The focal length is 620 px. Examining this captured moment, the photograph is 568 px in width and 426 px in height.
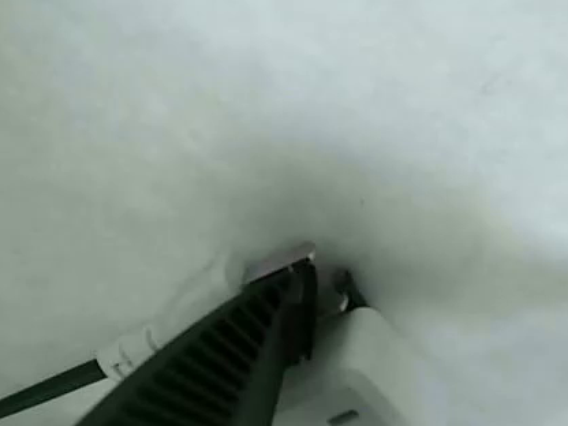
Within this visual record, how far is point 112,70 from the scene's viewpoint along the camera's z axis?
0.12 meters

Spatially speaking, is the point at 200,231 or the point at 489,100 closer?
the point at 489,100

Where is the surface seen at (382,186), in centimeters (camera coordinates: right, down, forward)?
(2.2, -0.6, 13.7)

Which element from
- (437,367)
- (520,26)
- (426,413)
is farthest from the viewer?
(437,367)

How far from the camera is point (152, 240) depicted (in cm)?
15.1

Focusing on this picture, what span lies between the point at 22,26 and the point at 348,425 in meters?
0.10

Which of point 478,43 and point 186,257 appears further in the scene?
point 186,257

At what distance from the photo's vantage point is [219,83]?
0.12 m

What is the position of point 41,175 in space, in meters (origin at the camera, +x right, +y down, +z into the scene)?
(-0.053, -0.008, 0.142)

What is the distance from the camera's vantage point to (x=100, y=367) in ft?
0.56

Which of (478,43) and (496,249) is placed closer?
(478,43)

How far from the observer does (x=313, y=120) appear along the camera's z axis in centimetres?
12.9

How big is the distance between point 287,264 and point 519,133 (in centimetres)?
6.0

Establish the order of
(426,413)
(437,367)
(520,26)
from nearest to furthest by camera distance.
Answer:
(520,26) < (426,413) < (437,367)

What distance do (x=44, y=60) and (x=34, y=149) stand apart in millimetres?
21

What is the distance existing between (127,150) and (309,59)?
45 millimetres

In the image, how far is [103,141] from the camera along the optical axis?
135 mm

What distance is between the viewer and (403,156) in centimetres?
13.2

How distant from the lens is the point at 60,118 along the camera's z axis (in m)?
0.13

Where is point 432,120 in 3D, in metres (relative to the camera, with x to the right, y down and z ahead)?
(0.031, -0.019, 0.127)

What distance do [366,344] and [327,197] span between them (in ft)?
0.11

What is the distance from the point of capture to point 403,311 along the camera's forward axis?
16.0cm

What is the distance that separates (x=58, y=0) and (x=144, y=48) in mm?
17
